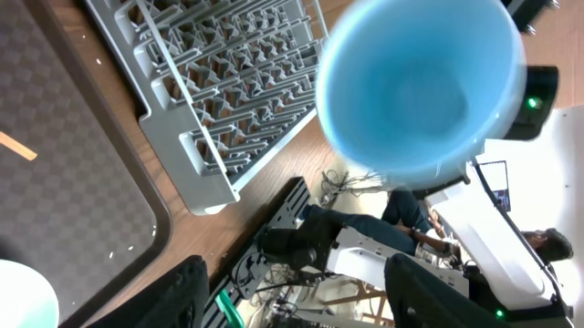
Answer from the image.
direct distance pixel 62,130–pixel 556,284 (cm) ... 58
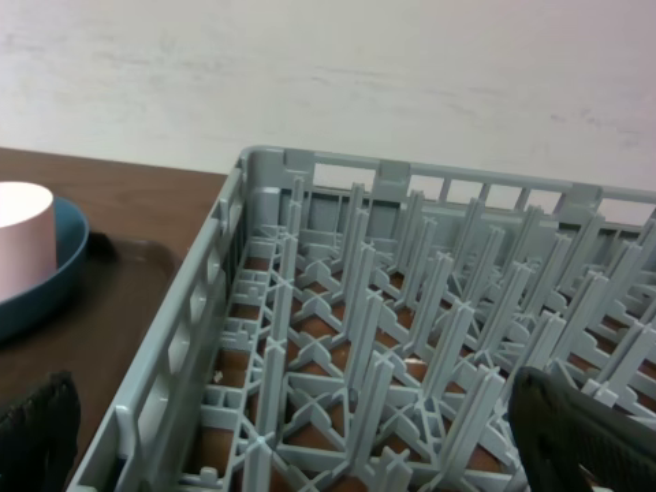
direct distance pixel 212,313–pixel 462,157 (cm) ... 41
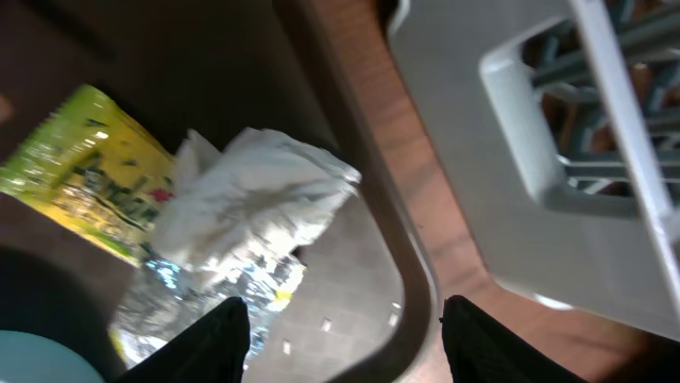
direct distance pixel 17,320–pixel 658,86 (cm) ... 35
